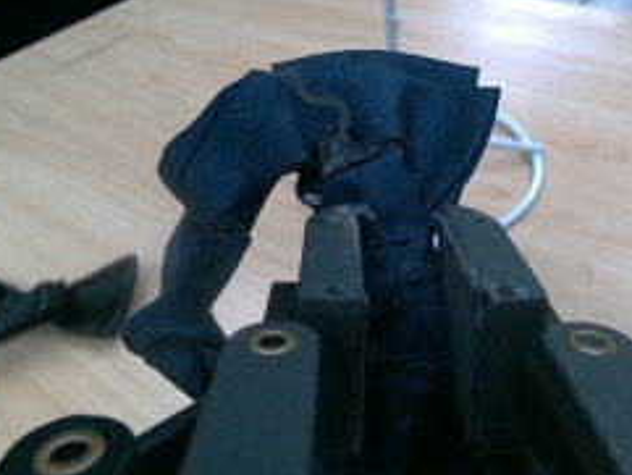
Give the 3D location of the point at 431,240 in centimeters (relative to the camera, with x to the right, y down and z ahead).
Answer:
(2.0, 0.0, 9.7)

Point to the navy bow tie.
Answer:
(376, 129)

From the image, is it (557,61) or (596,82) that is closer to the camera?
(596,82)

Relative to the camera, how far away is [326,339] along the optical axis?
0.248 ft

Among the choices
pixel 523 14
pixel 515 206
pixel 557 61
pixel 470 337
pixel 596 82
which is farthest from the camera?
pixel 523 14

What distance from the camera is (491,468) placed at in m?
0.082

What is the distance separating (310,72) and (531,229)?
0.201m

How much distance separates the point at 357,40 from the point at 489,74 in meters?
0.118

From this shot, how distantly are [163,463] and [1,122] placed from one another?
44.8 cm

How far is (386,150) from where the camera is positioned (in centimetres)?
9.5

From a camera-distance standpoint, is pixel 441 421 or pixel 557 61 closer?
pixel 441 421

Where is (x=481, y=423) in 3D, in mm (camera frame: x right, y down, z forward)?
(23, 25, 77)

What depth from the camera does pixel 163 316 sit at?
0.376ft

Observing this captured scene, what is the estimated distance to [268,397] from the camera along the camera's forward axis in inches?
2.41

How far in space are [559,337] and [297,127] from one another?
0.054 meters

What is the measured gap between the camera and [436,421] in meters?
0.088

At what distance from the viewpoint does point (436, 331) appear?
92 mm

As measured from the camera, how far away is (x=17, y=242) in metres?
0.333
